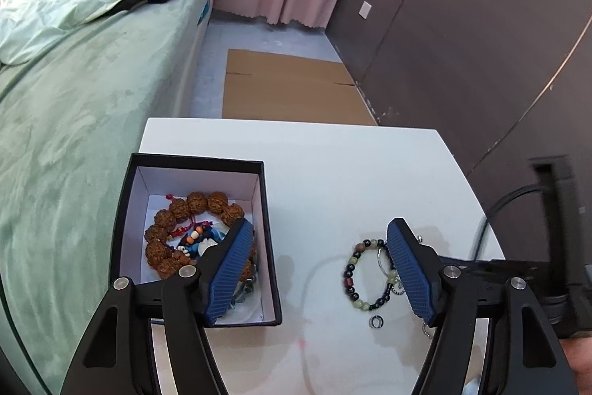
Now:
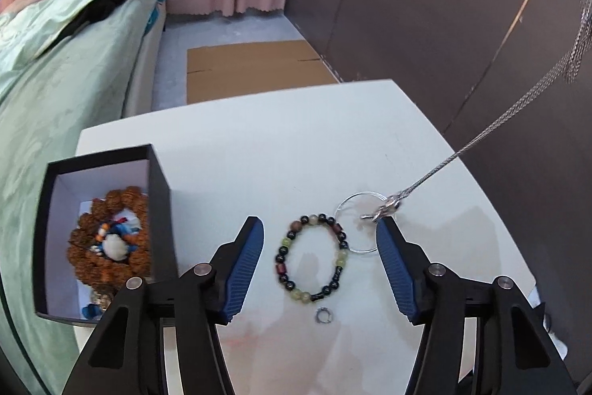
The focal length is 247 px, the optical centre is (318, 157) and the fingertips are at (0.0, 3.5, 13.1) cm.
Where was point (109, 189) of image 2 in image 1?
[192, 190]
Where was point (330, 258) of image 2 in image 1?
[384, 276]
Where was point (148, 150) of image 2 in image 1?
[260, 166]
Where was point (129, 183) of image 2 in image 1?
[217, 189]
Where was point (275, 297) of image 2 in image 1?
[342, 305]
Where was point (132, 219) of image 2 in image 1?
[216, 223]
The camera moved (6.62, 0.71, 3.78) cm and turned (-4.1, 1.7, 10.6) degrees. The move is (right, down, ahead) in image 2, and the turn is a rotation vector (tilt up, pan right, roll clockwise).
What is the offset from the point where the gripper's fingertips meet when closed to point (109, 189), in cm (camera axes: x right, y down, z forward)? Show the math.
In image 1: (192, 190)
Lens distortion: too large to triangulate
Depth ≈ 14.5 cm
Right of the camera ≈ -16.8 cm
Down from the camera ≈ 2.6 cm
From the fingertips = (right, down, depth) − fingertips = (-16.8, 2.6, 14.5) − (0.0, 3.5, 13.1) = (-16.8, -0.9, 1.4) cm
Between the fingers? no
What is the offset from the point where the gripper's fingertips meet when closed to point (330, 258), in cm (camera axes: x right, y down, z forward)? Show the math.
In image 1: (384, 276)
Lens distortion: too large to triangulate
Depth ≈ 18.1 cm
Right of the camera ≈ 0.9 cm
Down from the camera ≈ 7.8 cm
From the fingertips = (right, down, depth) − fingertips = (0.9, 7.8, 18.1) − (0.0, 3.5, 13.1) = (0.9, 4.3, 5.0) cm
Between the fingers? no
